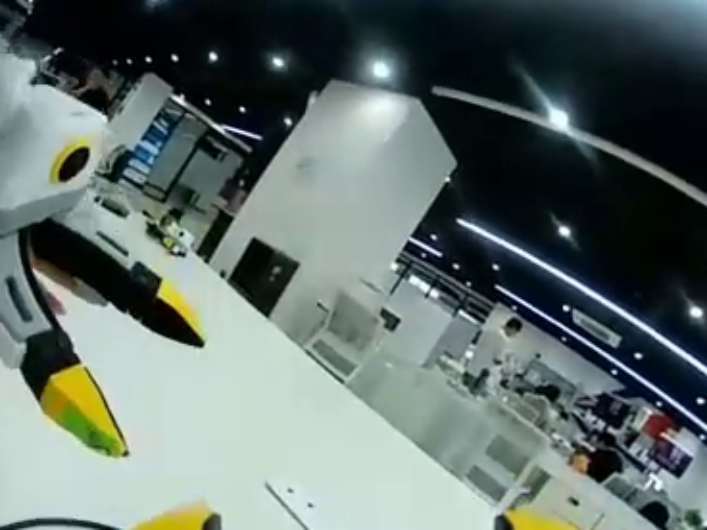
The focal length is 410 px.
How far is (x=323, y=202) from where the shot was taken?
3.187m

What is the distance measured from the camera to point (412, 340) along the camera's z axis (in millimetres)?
2531

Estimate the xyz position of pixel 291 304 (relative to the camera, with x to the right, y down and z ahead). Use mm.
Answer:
(-485, 303, 3105)

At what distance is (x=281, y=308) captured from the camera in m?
3.063

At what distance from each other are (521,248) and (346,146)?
268.1 cm

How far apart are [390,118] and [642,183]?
216.5cm

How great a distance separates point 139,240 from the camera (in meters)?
1.286

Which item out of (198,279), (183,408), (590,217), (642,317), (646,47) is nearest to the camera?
(183,408)

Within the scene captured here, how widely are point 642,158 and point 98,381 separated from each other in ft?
9.676

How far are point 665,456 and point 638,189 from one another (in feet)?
10.913

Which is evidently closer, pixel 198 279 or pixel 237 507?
pixel 237 507

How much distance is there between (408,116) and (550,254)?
9.097 feet

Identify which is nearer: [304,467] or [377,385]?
[304,467]

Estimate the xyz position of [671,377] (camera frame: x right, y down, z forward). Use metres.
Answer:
(4.616, 1.435, 4.339)

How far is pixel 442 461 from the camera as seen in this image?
99.7 cm

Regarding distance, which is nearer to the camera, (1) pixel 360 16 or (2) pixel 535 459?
(2) pixel 535 459

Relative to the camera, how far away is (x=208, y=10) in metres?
3.685

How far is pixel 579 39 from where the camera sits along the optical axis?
1953 millimetres

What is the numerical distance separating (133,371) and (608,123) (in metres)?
3.112

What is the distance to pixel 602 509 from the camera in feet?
5.333

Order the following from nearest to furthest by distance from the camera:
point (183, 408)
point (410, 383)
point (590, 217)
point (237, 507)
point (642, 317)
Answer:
point (237, 507) < point (183, 408) < point (410, 383) < point (590, 217) < point (642, 317)

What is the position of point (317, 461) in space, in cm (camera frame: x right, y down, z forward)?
(-6.0, 32.5, 61.2)

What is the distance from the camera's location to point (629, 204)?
299.3cm
